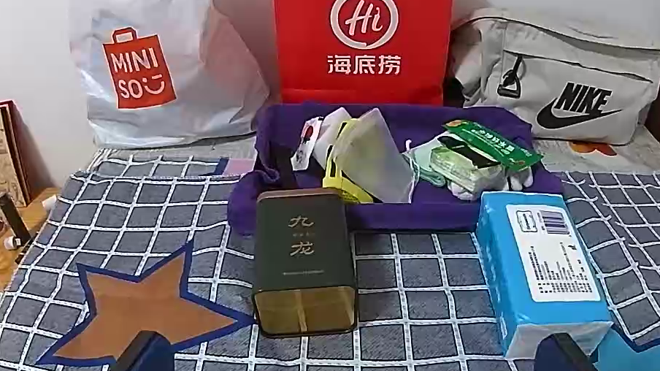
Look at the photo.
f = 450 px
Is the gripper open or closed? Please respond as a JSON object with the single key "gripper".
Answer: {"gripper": "open"}
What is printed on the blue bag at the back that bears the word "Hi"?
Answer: That bag is red, not blue.
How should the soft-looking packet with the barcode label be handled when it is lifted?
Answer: It should be grasped gently by its sides, so that the packaging is neither crushed nor torn.
How broad is the dark green tin at column 301, row 262 in millimeters?
Answer: 79 millimetres
What's the end-to-end length of the dark green tin at column 301, row 262 in millimeters?
Answer: 130 millimetres
